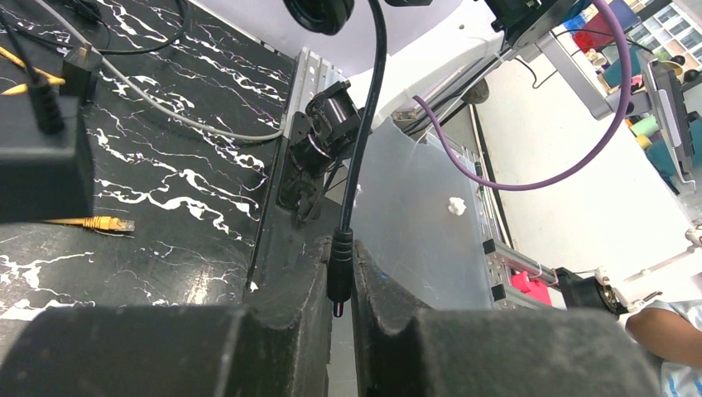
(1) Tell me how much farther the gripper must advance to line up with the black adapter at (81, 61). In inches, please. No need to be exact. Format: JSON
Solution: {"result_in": 10}
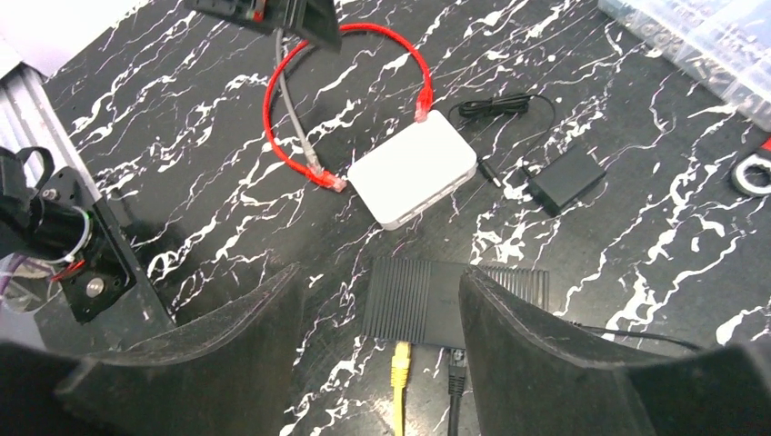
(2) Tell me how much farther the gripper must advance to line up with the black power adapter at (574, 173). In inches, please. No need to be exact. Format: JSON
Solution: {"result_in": 6}
